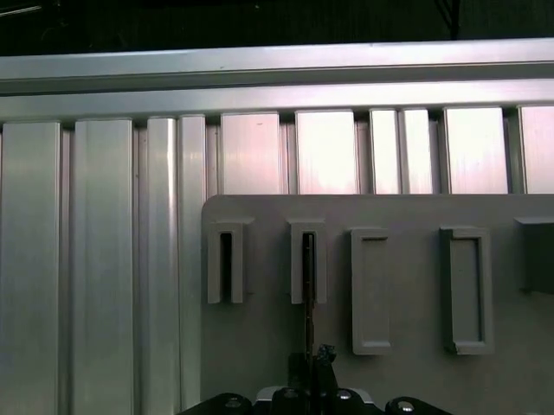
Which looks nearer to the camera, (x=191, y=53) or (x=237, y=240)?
(x=237, y=240)

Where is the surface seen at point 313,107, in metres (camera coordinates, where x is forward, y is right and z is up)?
(0.179, 0.020, 0.055)

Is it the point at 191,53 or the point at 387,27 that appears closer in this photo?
the point at 191,53

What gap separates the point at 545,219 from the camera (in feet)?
0.553

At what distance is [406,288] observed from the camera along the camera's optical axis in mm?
170

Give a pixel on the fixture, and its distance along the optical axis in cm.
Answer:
[260, 347], 16.9 cm

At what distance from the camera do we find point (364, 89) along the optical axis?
0.180 m

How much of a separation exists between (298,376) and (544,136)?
0.176m

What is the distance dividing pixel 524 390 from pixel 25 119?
29.1 centimetres

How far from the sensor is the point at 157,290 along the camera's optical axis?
0.176 m

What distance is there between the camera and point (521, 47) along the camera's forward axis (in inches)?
7.10

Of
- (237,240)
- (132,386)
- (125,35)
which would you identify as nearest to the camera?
(237,240)

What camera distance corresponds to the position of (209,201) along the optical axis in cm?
17.3

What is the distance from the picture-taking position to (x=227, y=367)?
16.9 centimetres

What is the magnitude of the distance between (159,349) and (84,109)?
131mm

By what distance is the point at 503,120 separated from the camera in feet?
0.599

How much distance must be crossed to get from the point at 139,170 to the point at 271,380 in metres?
0.126

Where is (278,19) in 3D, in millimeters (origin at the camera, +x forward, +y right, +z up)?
(958, 7, 542)
